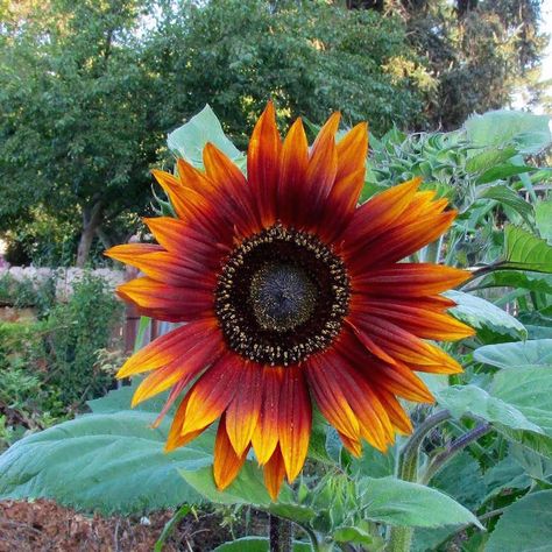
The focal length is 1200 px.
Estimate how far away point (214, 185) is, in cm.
49.3
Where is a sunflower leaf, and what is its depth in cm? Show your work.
Location: (410, 504)
Edges: (359, 493), (479, 522)
Apparent size = √((479 - 359)² + (522 - 493)²) = 123 px
Physical size ≈ 4.9 cm
Distance = focal length · physical size / apparent size = 1200 · 4.9 / 123 = 47.8 cm
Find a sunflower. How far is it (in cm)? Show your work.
Location: (289, 298)
Edges: (223, 487), (338, 117)
Apparent size = √((338 - 223)² + (487 - 117)²) = 387 px
Physical size ≈ 16.2 cm
Distance = focal length · physical size / apparent size = 1200 · 16.2 / 387 = 50.2 cm
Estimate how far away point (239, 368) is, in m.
0.511
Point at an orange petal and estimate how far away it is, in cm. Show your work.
Location: (264, 164)
Edges: (264, 226), (269, 101)
Apparent size = √((269 - 264)² + (226 - 101)²) = 125 px
Physical size ≈ 5.1 cm
Distance = focal length · physical size / apparent size = 1200 · 5.1 / 125 = 49.0 cm
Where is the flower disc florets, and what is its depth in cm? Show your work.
Location: (282, 296)
Edges: (245, 356), (317, 238)
Apparent size = √((317 - 245)² + (356 - 238)²) = 138 px
Physical size ≈ 6.1 cm
Distance = focal length · physical size / apparent size = 1200 · 6.1 / 138 = 53.0 cm
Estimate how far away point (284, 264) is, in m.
0.540
